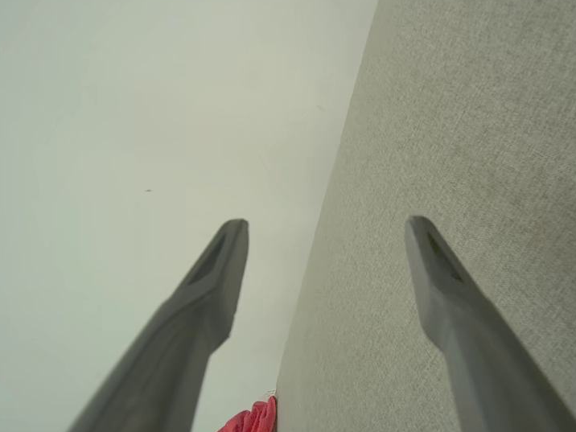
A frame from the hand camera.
- If I'm looking through this camera, how far away is the point at (153, 43) (centimetres)? Roughly is fine. Digits only.
= 56
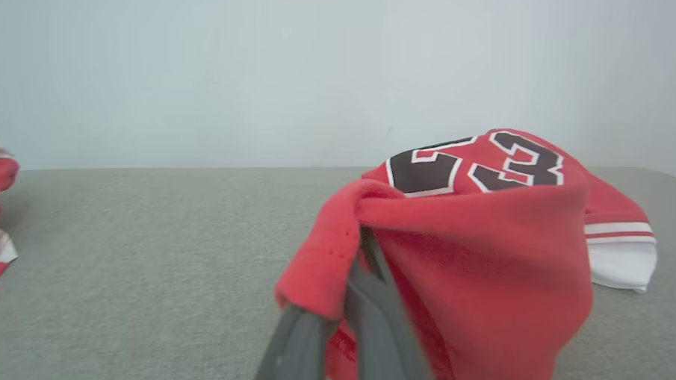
- If I'm looking through this camera, how far away is the point at (394, 126) (centimetres)? Roughly is fine. Digits only.
= 62
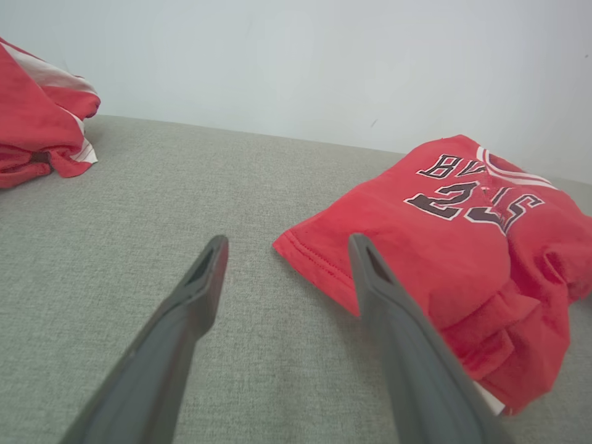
- If I'm looking through this camera, how far away is the point at (250, 113) (centimetres)? Roughly is fine. Digits only.
= 60
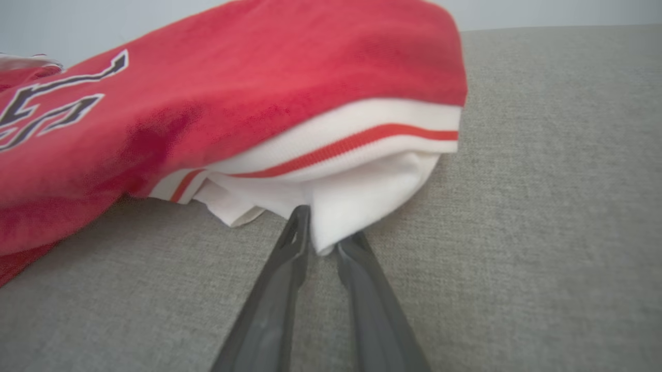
- If I'm looking through this camera, how far away is the point at (175, 310) (centimetres)? Roughly is fine. Digits only.
= 10
